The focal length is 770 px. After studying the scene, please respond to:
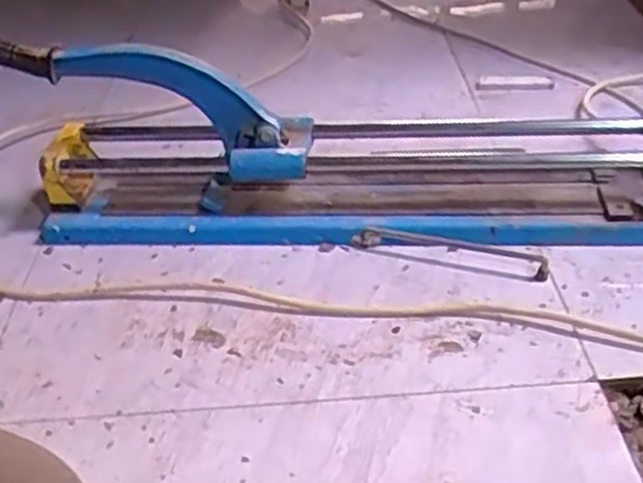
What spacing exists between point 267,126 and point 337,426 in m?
0.388

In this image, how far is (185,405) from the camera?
0.733 meters

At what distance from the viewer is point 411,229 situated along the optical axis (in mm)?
916

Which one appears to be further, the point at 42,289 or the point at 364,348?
the point at 42,289

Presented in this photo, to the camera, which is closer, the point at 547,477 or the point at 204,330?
the point at 547,477

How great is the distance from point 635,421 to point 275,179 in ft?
1.591

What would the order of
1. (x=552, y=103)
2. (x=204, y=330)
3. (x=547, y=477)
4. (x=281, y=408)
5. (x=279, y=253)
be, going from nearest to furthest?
(x=547, y=477) < (x=281, y=408) < (x=204, y=330) < (x=279, y=253) < (x=552, y=103)

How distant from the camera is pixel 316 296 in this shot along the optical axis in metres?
0.851

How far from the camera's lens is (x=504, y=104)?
52.07 inches

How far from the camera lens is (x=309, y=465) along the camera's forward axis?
667 mm

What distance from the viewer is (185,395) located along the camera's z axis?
744 millimetres

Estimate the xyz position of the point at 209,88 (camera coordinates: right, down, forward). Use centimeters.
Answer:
(-13.3, -18.2, 90.9)

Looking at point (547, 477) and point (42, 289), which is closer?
point (547, 477)

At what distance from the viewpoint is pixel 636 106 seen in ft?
4.168

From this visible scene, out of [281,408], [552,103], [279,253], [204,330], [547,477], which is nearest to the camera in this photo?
[547,477]

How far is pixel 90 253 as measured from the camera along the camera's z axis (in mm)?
946

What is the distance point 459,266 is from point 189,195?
1.164ft

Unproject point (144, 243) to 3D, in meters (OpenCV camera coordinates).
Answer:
(-0.223, 0.003, 0.966)

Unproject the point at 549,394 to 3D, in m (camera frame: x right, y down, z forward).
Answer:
(0.215, 0.145, 0.724)

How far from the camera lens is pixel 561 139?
0.968 meters

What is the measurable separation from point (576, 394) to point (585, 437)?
0.051m

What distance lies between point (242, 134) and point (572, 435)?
19.96 inches

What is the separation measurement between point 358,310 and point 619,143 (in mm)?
411
